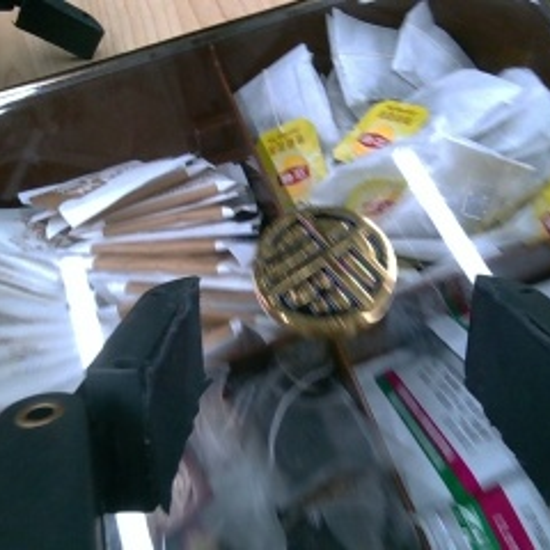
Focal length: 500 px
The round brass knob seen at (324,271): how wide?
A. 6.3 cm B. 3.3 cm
B

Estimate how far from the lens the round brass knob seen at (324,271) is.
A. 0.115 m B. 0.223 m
A

